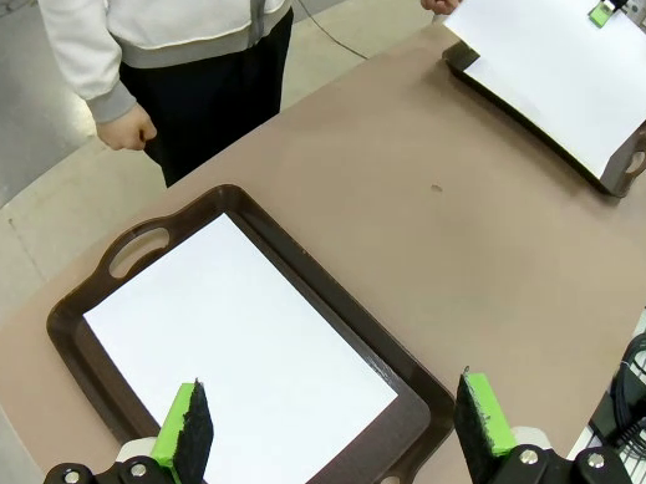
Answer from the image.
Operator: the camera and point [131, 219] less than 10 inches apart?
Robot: No.
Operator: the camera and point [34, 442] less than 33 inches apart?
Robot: Yes.
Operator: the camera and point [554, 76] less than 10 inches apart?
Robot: No.
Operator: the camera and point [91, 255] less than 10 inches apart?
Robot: No.
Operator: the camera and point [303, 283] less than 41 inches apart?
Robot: Yes.
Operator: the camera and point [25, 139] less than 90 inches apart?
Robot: Yes.
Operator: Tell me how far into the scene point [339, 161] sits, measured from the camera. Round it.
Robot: Roughly 24 inches.
